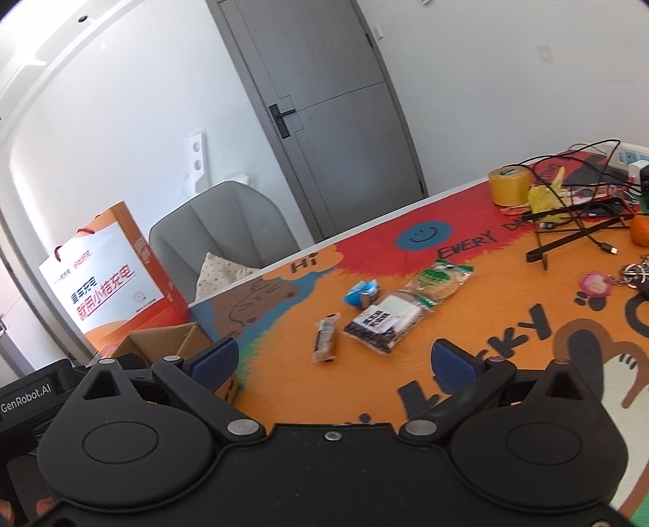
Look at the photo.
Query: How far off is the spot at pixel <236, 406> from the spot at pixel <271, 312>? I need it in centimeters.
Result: 17.2 cm
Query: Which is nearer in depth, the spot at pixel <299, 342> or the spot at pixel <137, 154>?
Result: the spot at pixel <299, 342>
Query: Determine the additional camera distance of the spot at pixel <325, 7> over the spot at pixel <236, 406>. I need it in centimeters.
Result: 107.2 cm
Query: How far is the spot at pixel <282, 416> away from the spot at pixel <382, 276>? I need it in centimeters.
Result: 23.4 cm
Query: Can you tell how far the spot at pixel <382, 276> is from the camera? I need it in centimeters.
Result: 42.4 cm
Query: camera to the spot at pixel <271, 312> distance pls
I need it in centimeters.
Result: 45.6 cm
